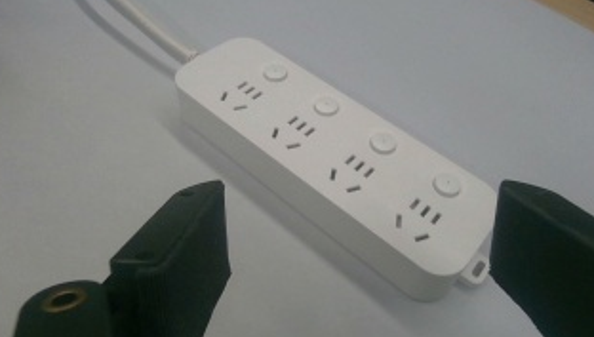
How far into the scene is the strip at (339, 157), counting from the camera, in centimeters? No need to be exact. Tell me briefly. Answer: The estimated depth of the strip at (339, 157) from the camera is 23 cm.
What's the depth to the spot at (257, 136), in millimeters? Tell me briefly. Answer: The estimated depth of the spot at (257, 136) from the camera is 232 mm.
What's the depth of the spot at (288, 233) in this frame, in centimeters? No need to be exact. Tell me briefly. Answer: The spot at (288, 233) lies at roughly 23 cm from the camera.
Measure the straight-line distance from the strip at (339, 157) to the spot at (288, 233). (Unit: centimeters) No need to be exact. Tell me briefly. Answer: The spot at (288, 233) lies at a distance from the strip at (339, 157) of about 5 cm.
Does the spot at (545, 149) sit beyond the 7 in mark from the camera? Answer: yes
